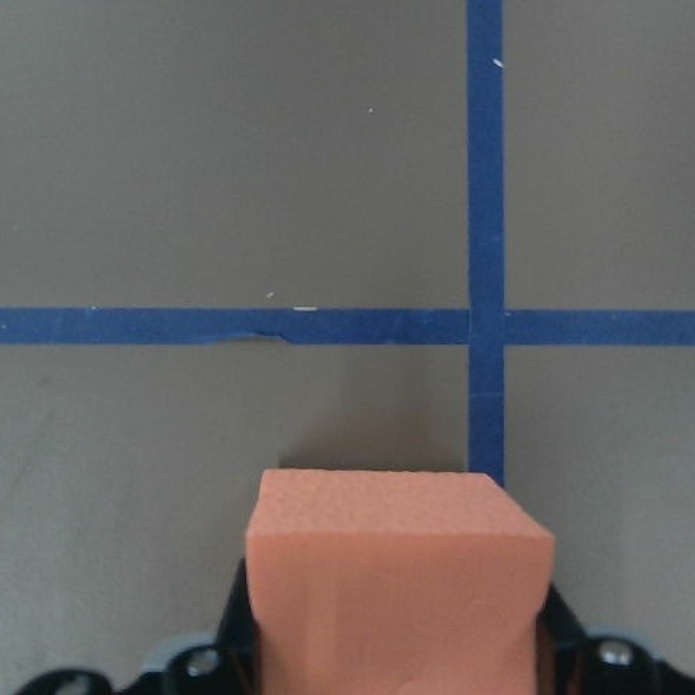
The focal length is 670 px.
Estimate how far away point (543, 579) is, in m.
0.12
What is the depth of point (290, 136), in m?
0.18
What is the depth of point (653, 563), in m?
0.19
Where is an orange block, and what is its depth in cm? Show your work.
Position in the image: (398, 582)
Edge pixels: (249, 582), (548, 582)
Apparent span = 548 − 249 = 299 px
Real span ≈ 5.5 cm
Depth = focal length × real span ÷ apparent span = 670 × 5.5 ÷ 299 = 12.3 cm
